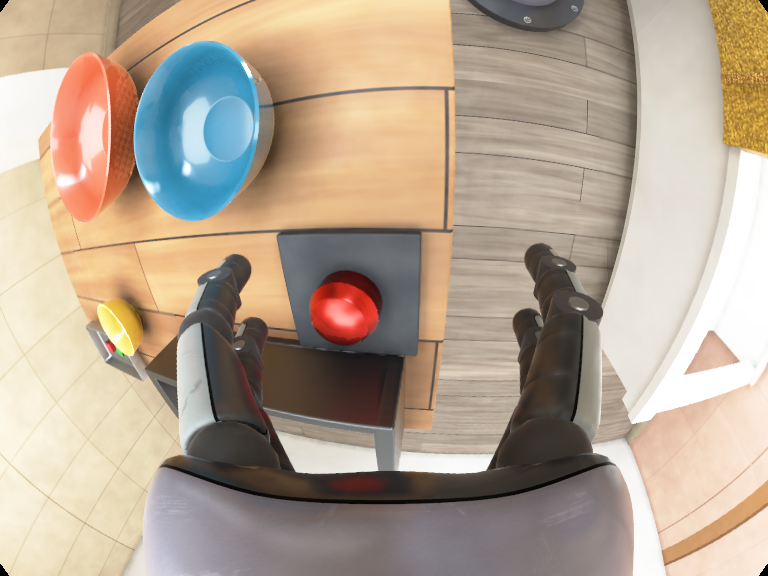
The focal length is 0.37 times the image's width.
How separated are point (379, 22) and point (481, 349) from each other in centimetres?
128.1

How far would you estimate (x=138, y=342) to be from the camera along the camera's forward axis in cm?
26.2

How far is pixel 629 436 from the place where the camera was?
1444 mm

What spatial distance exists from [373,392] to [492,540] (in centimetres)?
17.5

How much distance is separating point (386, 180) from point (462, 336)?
1.136 m

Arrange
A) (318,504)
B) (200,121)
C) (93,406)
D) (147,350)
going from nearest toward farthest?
(318,504)
(200,121)
(147,350)
(93,406)

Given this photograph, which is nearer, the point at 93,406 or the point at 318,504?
the point at 318,504

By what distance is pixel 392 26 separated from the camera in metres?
0.118

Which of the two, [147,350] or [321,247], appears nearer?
[321,247]

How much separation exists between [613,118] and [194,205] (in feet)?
4.023

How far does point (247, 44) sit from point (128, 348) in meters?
0.382

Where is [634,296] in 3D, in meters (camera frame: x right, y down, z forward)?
(0.859, 0.029, 0.711)

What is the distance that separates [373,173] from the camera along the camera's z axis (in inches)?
6.53

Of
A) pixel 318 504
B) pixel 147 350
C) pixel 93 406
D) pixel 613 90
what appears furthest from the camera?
pixel 93 406

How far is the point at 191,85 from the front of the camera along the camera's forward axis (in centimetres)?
12.7

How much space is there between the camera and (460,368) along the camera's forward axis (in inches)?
51.41

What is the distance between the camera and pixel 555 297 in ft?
0.250

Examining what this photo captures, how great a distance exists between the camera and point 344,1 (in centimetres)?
11.0

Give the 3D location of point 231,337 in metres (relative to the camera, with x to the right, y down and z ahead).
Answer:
(-0.049, 0.016, 0.081)

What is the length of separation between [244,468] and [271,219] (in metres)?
0.184

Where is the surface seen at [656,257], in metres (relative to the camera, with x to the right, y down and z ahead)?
(0.847, -0.095, 0.593)

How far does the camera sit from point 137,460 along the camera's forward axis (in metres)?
1.103

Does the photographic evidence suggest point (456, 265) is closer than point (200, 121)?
No
